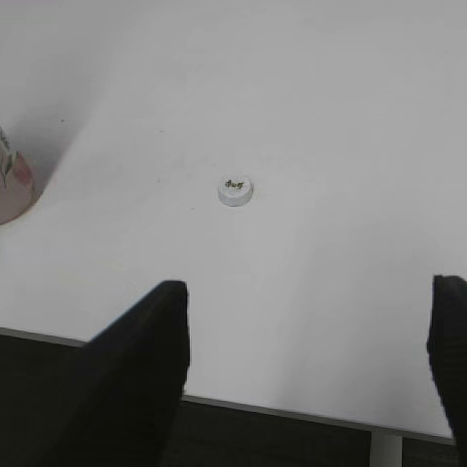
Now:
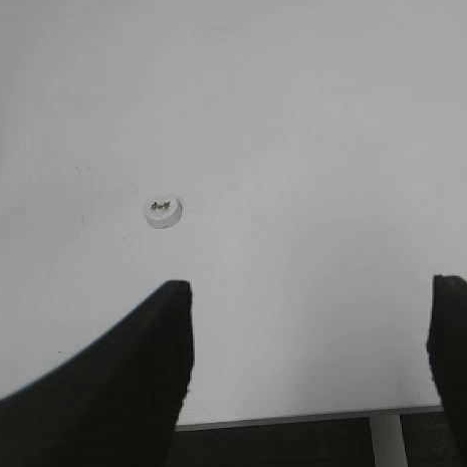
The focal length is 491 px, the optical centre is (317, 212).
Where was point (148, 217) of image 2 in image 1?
[220, 193]
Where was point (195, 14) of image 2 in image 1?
[295, 7]
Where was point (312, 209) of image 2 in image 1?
[378, 218]
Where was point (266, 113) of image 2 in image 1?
[348, 116]
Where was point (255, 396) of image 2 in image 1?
[294, 387]
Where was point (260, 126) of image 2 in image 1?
[340, 126]
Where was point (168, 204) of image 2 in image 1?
[241, 184]
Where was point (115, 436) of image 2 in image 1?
on the gripper
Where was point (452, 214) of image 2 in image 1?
out of view
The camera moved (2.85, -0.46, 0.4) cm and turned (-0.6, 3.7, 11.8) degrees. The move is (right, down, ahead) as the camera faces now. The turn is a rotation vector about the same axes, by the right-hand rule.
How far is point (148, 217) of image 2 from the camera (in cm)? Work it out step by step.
Same point in image 1: (220, 193)
Lens distortion: small
With the camera's turn undone = (220, 193) rotated by (0.6, -3.7, -11.8) degrees = (184, 211)
Parallax in x = 184 - 148 = 36 px
Pixels from centre = 184 - 317 = -133 px
Depth = (focal length * move right - pixels from centre * move ahead) / parallax = (491 * 2.85 - (-133) * 0.4) / 36 = (1399.35 - (-53.2)) / 36 = 1452.55 / 36 = 40.3 cm
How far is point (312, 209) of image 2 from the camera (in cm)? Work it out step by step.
Same point in image 1: (378, 218)
Lens distortion: small
With the camera's turn undone = (378, 218) rotated by (0.6, -3.7, -11.8) degrees = (346, 204)
Parallax in x = 346 - 312 = 34 px
Pixels from centre = 346 - 317 = 29 px
Depth = (focal length * move right - pixels from centre * move ahead) / parallax = (491 * 2.85 - 29 * 0.4) / 34 = (1399.35 - 11.6) / 34 = 1387.75 / 34 = 40.8 cm
